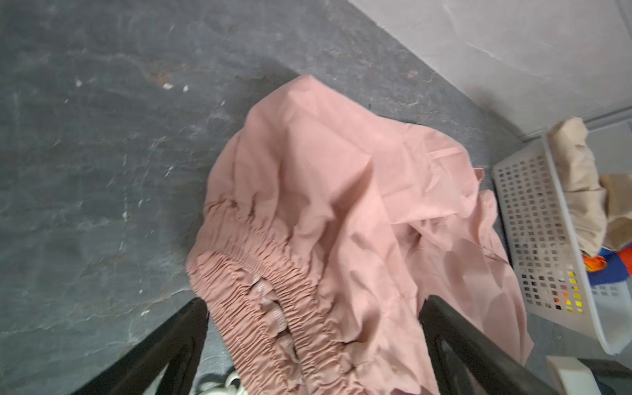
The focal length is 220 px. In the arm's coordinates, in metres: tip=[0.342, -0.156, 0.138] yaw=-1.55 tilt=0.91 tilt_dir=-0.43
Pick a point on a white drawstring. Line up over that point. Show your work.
White drawstring: pixel (233, 376)
Spot straight below the gripper: (255, 296)
Gap right in the image ~ -0.002 m
Gap up in the image ~ -0.058 m
Image right, in the arm's axes = (cos(yaw), sin(yaw)) = (cos(-1.55), sin(-1.55)) = (0.021, -1.000)
Image up, in the arm's axes = (-sin(yaw), cos(yaw)) = (1.000, 0.021)
Move = gap right * image right + gap up * image up = -0.002 * (0.021, -1.000) + (-0.058) * (1.000, 0.021) = (-0.058, 0.001) m
New position = tip + move = (0.342, -0.156) + (-0.058, 0.001) = (0.284, -0.155) m
Distance to move = sqrt((-0.058)**2 + 0.001**2) = 0.058 m
Already lined up (within 0.02 m)? 0.058 >= 0.02, so no
